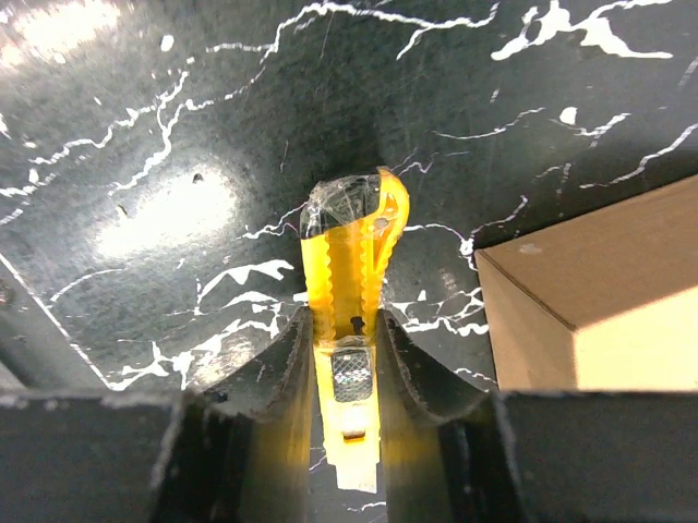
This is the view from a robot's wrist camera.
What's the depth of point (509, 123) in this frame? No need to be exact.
15 centimetres
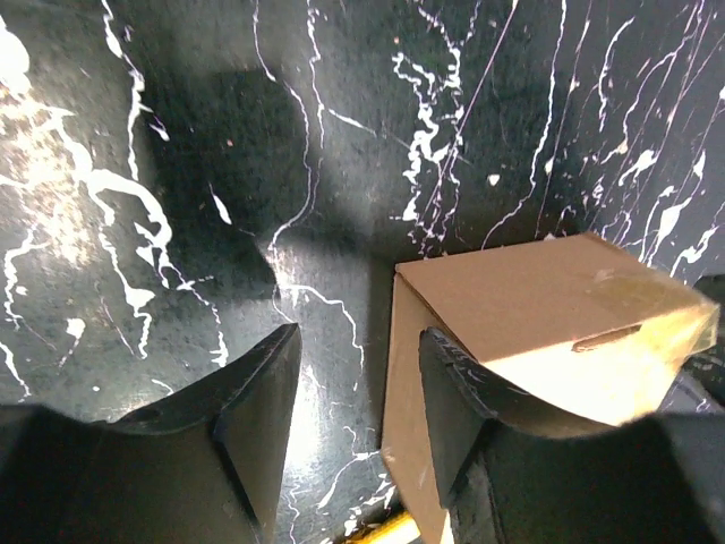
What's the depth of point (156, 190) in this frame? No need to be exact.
13 centimetres
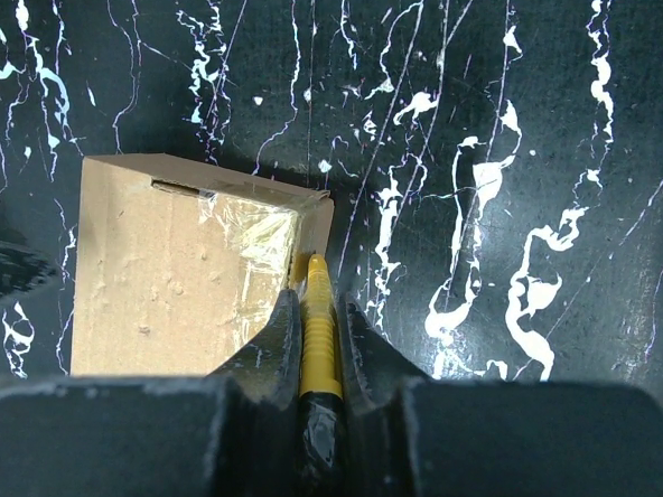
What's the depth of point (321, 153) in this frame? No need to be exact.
23 centimetres
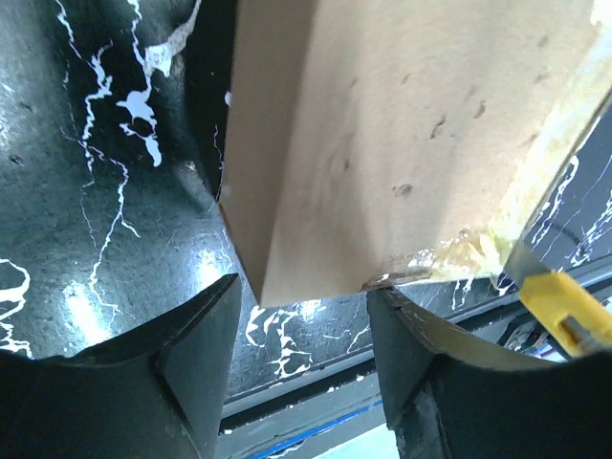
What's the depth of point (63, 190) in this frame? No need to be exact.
12 centimetres
